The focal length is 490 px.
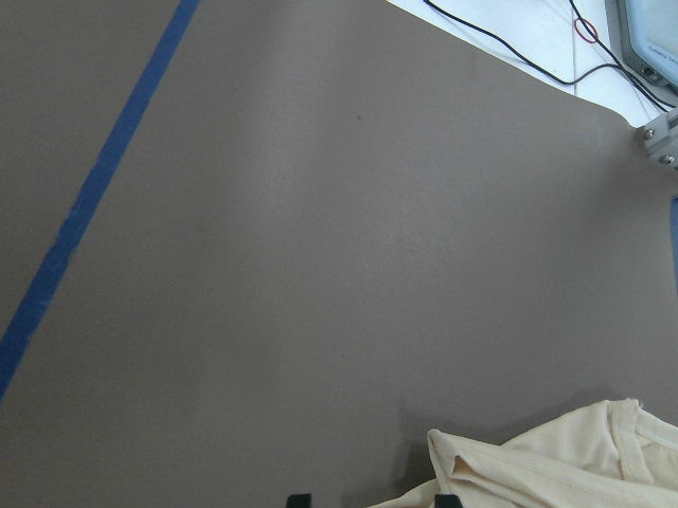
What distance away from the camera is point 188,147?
263mm

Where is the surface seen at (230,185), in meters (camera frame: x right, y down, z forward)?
(-0.059, -0.038, 0.265)

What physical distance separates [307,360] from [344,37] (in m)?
0.22

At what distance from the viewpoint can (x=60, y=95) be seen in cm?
24.7

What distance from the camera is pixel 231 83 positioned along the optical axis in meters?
0.29

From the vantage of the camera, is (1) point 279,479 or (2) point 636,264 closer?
(1) point 279,479

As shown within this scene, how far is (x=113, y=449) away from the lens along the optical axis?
0.20 metres

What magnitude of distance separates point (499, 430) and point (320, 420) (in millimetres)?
105

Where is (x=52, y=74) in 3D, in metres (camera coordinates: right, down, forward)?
(-0.146, -0.093, 0.249)

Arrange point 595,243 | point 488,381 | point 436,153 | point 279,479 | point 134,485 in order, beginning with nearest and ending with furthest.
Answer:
point 134,485 < point 279,479 < point 488,381 < point 436,153 < point 595,243

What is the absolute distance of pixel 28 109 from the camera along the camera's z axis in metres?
0.24

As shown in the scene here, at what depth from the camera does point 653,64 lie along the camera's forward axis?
65.0 centimetres

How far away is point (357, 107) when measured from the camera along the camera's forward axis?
0.32 metres

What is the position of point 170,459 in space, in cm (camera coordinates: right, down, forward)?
(-7.1, 8.6, 20.7)

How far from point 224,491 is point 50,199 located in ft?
0.50

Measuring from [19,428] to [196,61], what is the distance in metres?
0.21

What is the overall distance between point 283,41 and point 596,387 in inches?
11.65

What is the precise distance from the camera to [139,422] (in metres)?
0.21

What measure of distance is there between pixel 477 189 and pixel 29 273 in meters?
0.26

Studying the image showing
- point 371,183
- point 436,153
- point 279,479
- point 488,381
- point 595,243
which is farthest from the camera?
point 595,243

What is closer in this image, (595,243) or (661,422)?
(661,422)

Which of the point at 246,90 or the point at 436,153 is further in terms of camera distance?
the point at 436,153

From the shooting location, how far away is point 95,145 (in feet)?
0.80
